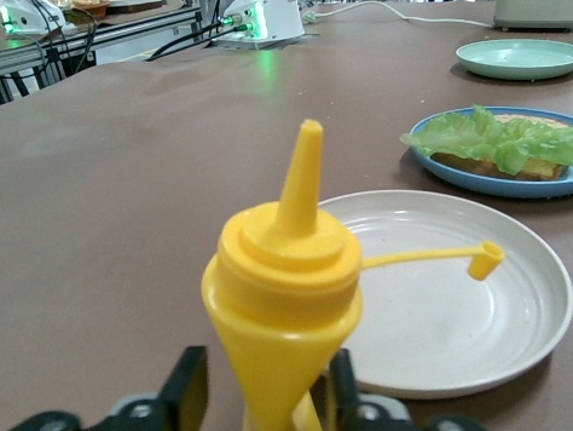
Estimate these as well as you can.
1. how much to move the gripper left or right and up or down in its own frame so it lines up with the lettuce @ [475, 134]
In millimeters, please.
181 millimeters to the right; 91 millimeters up
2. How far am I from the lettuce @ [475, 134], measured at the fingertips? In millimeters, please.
about 355 millimeters
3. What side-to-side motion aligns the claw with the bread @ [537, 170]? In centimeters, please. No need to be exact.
23 centimeters to the right
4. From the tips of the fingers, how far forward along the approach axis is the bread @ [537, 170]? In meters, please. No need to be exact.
about 0.26 meters
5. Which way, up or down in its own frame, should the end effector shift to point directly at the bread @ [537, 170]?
up
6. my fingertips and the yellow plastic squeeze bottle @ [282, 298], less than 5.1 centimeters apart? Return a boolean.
false
